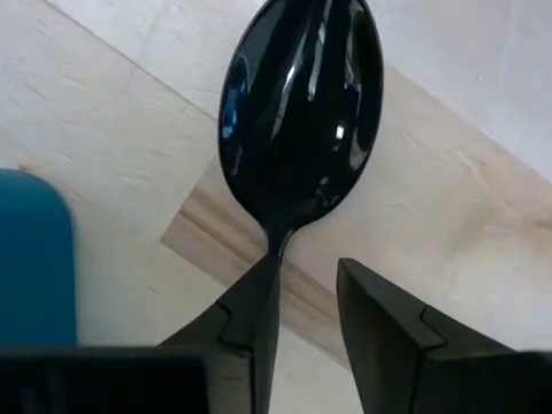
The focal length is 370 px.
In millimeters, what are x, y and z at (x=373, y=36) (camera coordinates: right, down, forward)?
(26, -46, 101)

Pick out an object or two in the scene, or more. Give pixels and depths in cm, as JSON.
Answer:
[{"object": "black spoon", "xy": [303, 109], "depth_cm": 10.1}]

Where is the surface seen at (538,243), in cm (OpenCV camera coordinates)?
(8.3, 1.1, 11.7)

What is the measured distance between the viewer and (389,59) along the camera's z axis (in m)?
0.112

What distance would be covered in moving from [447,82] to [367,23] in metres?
0.032

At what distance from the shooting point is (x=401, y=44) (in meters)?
0.111

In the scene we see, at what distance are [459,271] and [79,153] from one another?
129 millimetres

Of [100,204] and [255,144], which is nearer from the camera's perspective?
[255,144]

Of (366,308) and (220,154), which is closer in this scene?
(366,308)

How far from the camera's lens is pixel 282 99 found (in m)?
0.100

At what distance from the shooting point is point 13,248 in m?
0.095

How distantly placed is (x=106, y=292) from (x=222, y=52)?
8.9cm

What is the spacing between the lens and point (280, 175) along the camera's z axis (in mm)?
106

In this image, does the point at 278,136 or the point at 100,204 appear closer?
the point at 278,136

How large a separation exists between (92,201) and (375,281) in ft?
0.308

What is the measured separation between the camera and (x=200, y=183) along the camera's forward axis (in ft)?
0.396

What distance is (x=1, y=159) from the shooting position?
0.404 feet

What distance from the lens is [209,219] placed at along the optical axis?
0.401ft
